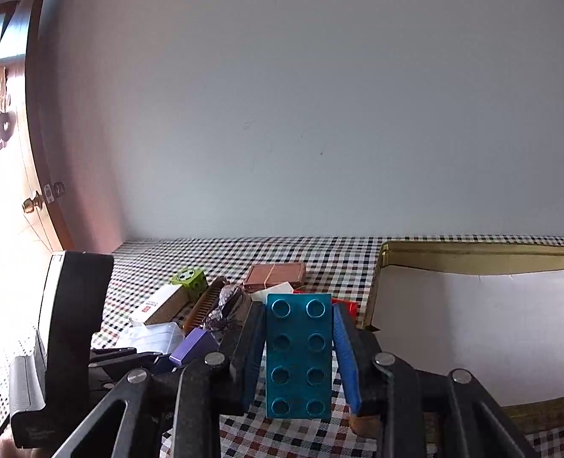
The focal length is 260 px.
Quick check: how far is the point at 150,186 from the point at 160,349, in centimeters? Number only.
40.2
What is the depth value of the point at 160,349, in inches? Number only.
8.7
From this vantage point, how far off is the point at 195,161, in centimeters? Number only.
44.9
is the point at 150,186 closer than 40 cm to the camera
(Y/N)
N.
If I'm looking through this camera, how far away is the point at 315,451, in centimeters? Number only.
12.7
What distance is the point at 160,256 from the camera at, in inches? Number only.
18.9
